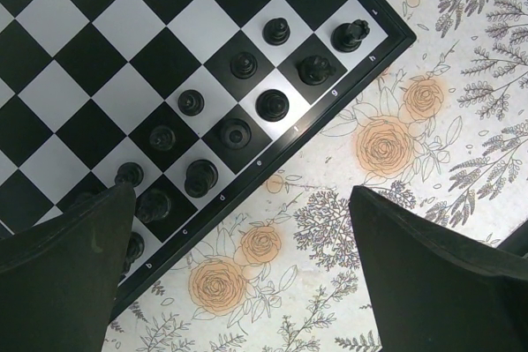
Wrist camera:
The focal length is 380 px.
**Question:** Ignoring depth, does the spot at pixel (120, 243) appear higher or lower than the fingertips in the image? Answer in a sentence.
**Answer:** The spot at pixel (120, 243) is lower in the image.

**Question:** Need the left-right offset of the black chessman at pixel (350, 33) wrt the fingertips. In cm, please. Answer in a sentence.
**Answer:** The side-to-side move that centers the gripper on the black chessman at pixel (350, 33) is 5.8 cm to the right.

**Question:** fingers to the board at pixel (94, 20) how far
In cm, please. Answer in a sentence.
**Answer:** Distance from the claw tips to the board is estimated at 15.0 cm.

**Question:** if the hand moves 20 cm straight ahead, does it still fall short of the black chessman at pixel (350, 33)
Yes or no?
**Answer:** No.

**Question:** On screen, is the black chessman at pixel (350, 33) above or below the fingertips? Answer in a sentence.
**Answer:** The black chessman at pixel (350, 33) appears above the fingertips in the picture.

